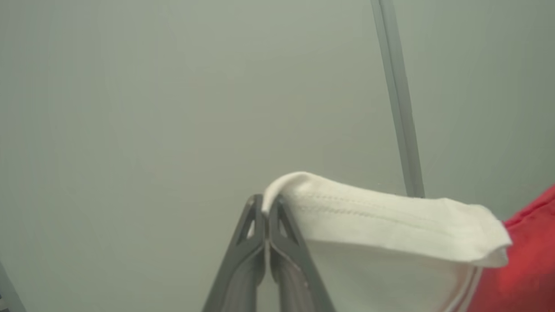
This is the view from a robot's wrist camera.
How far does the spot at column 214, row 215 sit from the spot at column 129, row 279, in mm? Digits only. 178
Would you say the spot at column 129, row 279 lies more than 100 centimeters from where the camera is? no
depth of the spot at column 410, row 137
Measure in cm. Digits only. 59.3
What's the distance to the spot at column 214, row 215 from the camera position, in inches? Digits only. 18.8
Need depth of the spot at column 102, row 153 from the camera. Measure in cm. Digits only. 41.8
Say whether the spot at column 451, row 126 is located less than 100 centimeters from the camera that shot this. yes
